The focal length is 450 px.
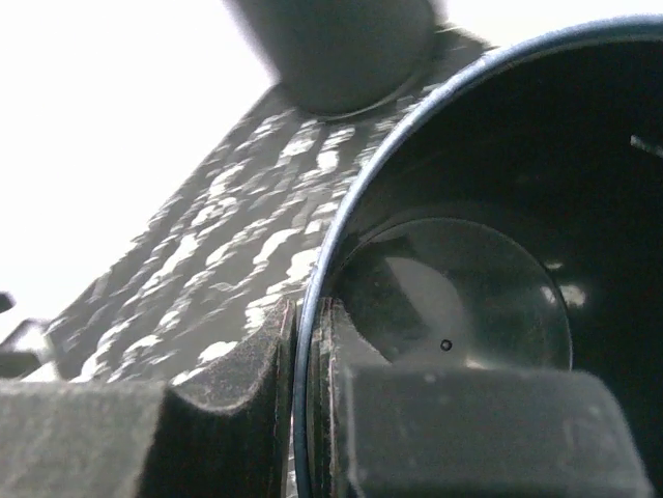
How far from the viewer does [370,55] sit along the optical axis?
1.665 feet

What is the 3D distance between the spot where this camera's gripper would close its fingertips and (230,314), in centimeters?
41.3

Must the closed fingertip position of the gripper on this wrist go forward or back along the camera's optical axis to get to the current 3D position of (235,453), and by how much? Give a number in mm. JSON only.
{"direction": "back", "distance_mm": 96}

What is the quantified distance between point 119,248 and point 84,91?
228 millimetres

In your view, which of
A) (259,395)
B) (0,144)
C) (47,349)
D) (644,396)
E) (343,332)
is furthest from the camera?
(47,349)

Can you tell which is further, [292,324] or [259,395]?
[292,324]

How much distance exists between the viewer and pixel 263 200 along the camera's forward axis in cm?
58.9

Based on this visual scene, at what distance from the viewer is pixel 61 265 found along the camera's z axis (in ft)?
2.16

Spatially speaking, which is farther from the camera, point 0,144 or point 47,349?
point 47,349

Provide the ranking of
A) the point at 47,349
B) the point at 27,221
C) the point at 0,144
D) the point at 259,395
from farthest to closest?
the point at 47,349, the point at 27,221, the point at 0,144, the point at 259,395

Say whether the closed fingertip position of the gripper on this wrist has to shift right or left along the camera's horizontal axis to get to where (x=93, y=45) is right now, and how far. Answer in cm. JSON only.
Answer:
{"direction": "left", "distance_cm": 27.0}

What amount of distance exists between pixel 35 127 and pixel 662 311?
0.63 m

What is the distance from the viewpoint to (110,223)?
664 mm

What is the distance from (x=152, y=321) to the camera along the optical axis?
588 mm

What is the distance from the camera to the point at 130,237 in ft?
2.19

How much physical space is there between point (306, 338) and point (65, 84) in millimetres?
556

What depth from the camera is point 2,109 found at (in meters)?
0.50

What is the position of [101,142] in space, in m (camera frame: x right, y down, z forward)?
(-0.304, -0.140, 0.590)

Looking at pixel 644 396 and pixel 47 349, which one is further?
pixel 47 349

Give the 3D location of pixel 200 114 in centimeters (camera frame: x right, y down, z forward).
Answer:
(-19.1, -19.5, 65.5)

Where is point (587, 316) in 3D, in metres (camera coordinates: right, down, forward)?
(0.141, 0.037, 0.245)

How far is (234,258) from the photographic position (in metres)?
0.57

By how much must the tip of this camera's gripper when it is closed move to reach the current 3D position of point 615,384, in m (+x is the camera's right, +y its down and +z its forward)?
(0.153, 0.051, 0.078)

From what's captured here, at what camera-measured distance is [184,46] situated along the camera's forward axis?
58.6 cm

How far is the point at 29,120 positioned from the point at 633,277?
0.61 meters

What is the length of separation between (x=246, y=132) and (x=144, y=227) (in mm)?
206

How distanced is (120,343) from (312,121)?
1.285 ft
